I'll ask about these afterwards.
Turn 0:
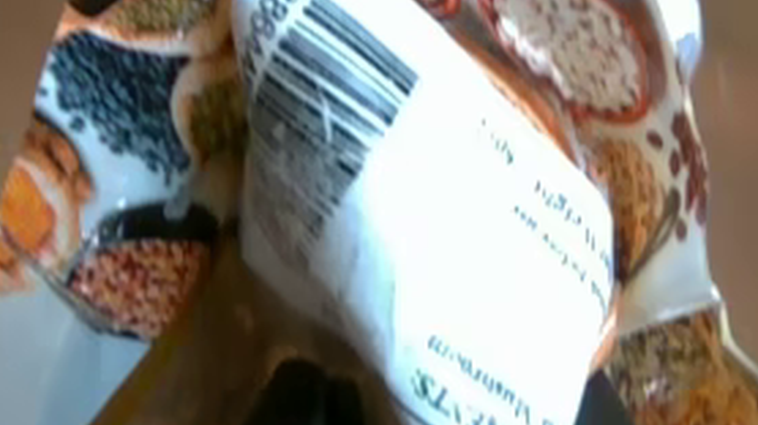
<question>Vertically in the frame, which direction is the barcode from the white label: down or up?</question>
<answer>up</answer>
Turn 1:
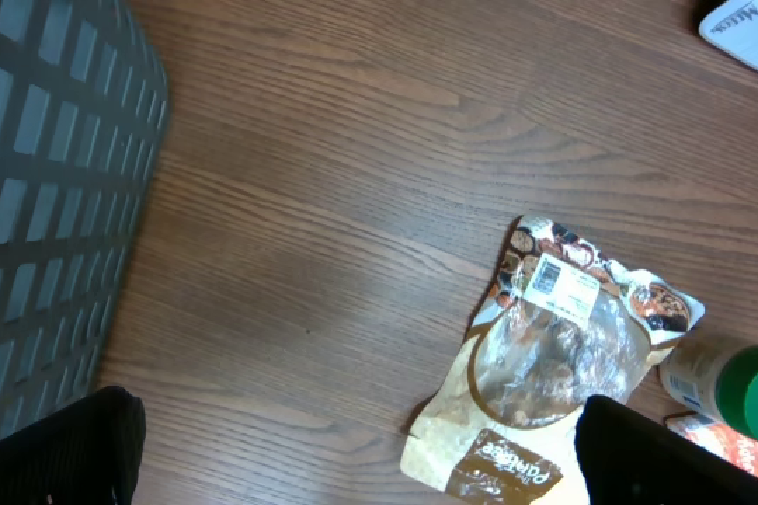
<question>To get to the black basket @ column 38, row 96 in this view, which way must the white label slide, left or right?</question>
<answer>left</answer>
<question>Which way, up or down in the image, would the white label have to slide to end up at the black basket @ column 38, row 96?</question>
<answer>up</answer>
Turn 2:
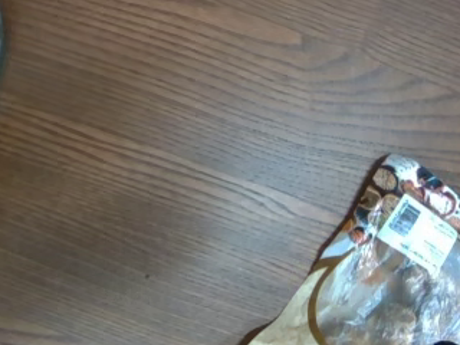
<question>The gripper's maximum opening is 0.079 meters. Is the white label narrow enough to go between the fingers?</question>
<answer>yes</answer>
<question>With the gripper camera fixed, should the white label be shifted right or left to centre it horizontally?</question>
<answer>left</answer>
